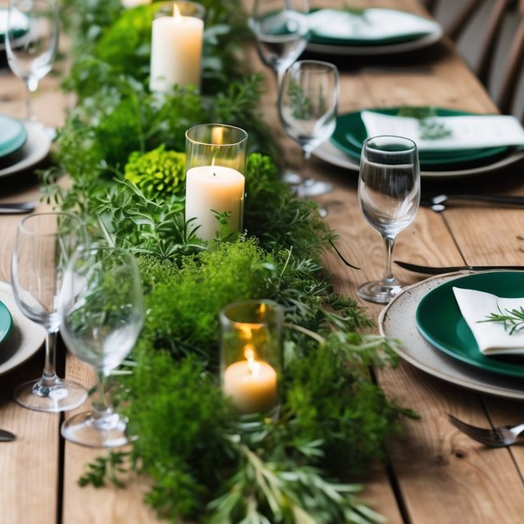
The wine glass @ (42,300) is how far from the green dinner plate @ (435,159)?
2.2 feet
Report the longest visible dimension of the wine glass @ (42,300).
0.6 feet
which one is more distant the green dinner plate @ (435,159) or the wine glass @ (42,300)
the green dinner plate
